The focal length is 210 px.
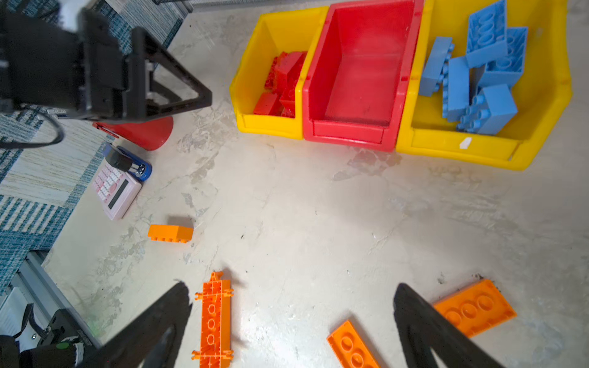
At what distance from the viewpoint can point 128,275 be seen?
0.371m

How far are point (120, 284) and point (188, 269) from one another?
150 millimetres

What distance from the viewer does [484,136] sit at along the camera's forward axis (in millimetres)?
218

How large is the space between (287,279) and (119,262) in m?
0.337

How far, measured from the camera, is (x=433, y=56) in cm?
27.2

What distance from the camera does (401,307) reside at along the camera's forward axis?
0.300 ft

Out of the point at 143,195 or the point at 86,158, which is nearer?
the point at 143,195

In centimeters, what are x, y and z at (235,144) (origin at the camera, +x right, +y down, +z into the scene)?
(-11.1, -6.9, 38.8)

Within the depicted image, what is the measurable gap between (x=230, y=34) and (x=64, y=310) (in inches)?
25.21

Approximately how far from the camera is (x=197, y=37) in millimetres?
545

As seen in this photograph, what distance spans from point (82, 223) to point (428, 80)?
705 mm

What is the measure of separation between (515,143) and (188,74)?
1.070 feet

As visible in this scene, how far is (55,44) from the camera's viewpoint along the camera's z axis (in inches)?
5.65

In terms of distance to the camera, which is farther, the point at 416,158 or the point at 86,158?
the point at 86,158

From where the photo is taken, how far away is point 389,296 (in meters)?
0.241

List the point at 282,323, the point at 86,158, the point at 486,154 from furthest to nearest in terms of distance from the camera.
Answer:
the point at 86,158
the point at 282,323
the point at 486,154

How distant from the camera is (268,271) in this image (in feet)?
0.965

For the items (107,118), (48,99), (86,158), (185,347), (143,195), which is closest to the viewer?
(48,99)

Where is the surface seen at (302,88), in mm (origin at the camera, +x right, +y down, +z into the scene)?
(10, -116, 271)

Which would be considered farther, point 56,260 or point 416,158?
point 56,260

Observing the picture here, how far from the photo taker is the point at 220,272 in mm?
305

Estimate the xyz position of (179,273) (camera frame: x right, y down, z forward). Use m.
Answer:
(-0.188, 0.137, 0.338)

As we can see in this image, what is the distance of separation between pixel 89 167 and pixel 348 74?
681 mm
